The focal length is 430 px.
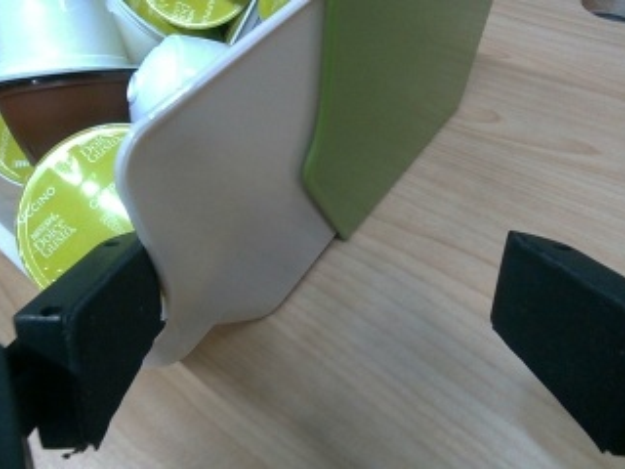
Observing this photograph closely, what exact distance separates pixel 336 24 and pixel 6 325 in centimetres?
17.3

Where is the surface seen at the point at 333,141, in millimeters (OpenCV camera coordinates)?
(6, -29, 132)

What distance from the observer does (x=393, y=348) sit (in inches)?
6.44

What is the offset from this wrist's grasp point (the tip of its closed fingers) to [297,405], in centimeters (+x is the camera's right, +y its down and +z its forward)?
(-0.7, 5.4, 3.8)

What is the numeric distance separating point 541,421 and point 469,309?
4.4 cm

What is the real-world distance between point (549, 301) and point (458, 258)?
10.6 cm

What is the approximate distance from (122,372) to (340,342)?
0.104m

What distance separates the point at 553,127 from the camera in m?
0.238

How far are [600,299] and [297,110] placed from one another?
0.077m

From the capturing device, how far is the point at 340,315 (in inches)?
6.77

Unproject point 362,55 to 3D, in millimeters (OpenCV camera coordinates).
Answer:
(14, -51, 122)

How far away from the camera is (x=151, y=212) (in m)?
0.074

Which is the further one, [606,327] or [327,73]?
[327,73]

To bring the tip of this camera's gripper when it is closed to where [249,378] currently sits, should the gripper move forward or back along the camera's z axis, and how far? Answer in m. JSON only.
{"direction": "forward", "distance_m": 0.044}

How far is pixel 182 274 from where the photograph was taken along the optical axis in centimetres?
9.1

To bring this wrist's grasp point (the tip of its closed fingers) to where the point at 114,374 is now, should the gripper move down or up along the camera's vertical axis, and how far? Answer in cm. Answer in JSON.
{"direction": "down", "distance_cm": 1.7}

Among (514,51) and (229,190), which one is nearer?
(229,190)

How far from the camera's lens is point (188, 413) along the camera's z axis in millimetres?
149

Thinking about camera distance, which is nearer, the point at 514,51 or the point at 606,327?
the point at 606,327

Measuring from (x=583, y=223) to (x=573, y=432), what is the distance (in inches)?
3.73

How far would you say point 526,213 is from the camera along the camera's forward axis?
20.2 centimetres

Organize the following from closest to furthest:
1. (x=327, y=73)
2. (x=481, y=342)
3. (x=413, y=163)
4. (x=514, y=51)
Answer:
1. (x=327, y=73)
2. (x=481, y=342)
3. (x=413, y=163)
4. (x=514, y=51)

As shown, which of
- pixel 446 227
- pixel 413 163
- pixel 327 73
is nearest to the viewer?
pixel 327 73

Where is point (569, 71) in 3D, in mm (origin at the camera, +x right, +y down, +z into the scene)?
(157, -100, 269)

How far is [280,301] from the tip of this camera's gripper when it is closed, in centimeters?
6.3

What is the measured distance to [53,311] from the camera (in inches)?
2.34

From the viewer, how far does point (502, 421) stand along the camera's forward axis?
148 millimetres
